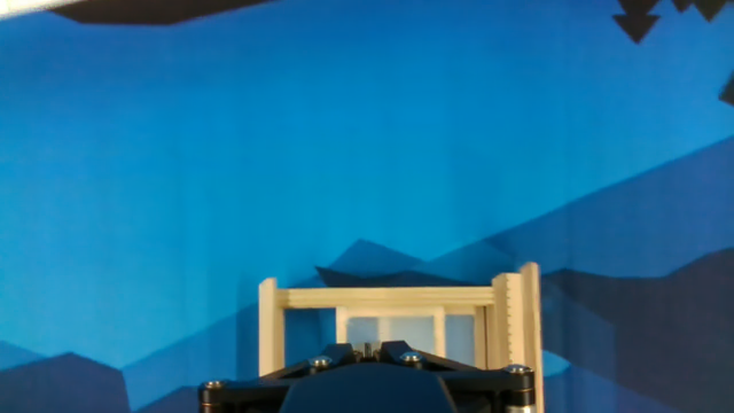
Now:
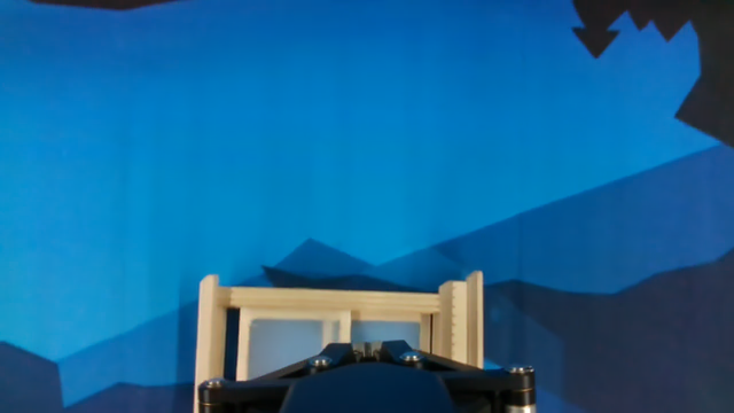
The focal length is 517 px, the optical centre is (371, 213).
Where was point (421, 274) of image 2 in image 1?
[474, 268]
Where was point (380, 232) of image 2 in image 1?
[429, 228]
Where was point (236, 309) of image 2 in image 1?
[294, 309]
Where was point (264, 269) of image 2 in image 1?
[318, 269]
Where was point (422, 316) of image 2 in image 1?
[476, 308]
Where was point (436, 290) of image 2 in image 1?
[489, 283]
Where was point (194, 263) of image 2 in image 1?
[249, 267]
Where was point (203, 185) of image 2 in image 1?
[254, 190]
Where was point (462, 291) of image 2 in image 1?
[517, 283]
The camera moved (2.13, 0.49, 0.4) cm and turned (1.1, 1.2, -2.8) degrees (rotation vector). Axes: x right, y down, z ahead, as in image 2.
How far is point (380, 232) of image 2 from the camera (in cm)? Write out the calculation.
Match in image 1: (429, 228)
Lens distortion: small
With the camera's turn undone = (429, 228) rotated by (-1.1, -1.2, 2.8) degrees = (417, 240)
Parallax in x = 417 - 380 = 37 px
Pixels from centre = 417 - 371 = 46 px
Depth = (focal length * move right - pixels from centre * move ahead) / parallax = (517 * 2.13 - 46 * 0.4) / 37 = (1101.21 - 18.4) / 37 = 1082.81 / 37 = 29.3 cm
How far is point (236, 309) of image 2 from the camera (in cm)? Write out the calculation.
Match in image 1: (294, 309)
Lens distortion: small
With the camera's turn undone = (294, 309) rotated by (-1.1, -1.2, 2.8) degrees = (278, 315)
Parallax in x = 278 - 236 = 42 px
Pixels from centre = 278 - 371 = -93 px
Depth = (focal length * move right - pixels from centre * move ahead) / parallax = (517 * 2.13 - (-93) * 0.4) / 42 = (1101.21 - (-37.2)) / 42 = 1138.41 / 42 = 27.1 cm
